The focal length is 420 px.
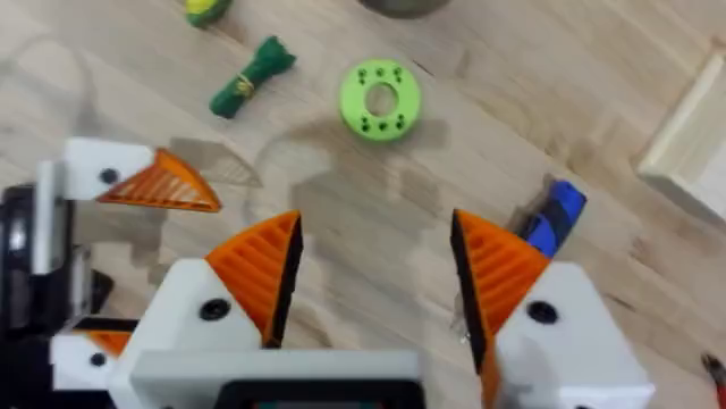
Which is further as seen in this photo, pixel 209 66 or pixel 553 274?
pixel 209 66

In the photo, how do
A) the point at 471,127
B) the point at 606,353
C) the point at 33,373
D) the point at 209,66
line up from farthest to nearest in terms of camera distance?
1. the point at 471,127
2. the point at 209,66
3. the point at 33,373
4. the point at 606,353

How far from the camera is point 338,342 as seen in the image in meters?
0.501

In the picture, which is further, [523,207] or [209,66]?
[523,207]

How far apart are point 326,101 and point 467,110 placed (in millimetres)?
164

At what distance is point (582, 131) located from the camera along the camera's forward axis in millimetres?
506

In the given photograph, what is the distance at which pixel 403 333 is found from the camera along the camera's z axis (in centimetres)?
51.1

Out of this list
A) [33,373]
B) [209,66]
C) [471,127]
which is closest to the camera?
[33,373]

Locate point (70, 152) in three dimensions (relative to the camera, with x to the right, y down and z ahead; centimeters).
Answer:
(-18.8, -2.8, 26.2)

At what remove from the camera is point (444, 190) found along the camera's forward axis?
19.39 inches

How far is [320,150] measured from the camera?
46.7 centimetres

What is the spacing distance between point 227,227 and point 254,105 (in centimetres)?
13.9

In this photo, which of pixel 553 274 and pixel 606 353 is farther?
pixel 553 274

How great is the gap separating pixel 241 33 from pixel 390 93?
0.172 metres

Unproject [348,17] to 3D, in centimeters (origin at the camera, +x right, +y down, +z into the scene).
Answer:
(-2.1, -19.6, 45.2)

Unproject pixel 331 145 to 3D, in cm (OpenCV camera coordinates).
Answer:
(-4.0, -5.8, 46.7)

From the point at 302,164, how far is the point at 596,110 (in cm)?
36.0

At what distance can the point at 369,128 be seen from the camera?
453 mm

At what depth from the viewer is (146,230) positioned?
17.85 inches

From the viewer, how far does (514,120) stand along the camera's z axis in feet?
1.615

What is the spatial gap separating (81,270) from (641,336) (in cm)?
64.8

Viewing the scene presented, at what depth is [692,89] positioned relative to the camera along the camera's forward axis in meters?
0.516

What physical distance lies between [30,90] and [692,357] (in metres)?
0.873
